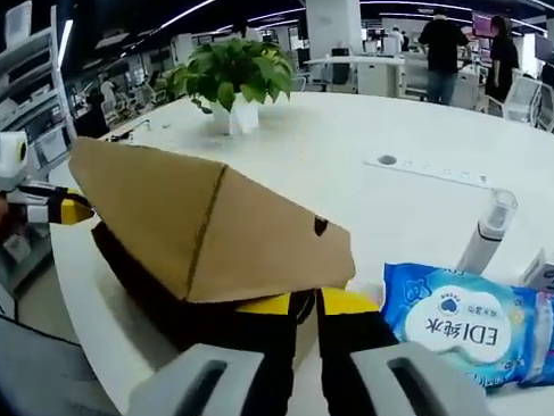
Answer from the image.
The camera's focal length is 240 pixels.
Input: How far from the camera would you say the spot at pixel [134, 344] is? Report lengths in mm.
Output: 217 mm
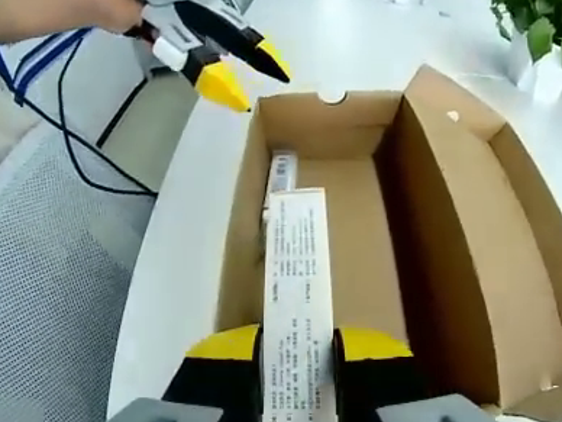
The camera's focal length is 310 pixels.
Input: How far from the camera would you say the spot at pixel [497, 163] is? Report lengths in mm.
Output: 292 mm
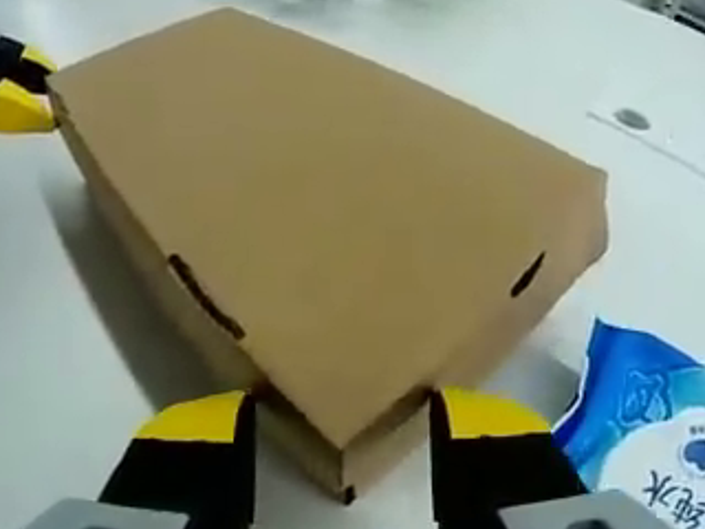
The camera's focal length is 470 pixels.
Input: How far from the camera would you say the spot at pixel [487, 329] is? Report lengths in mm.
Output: 124 mm
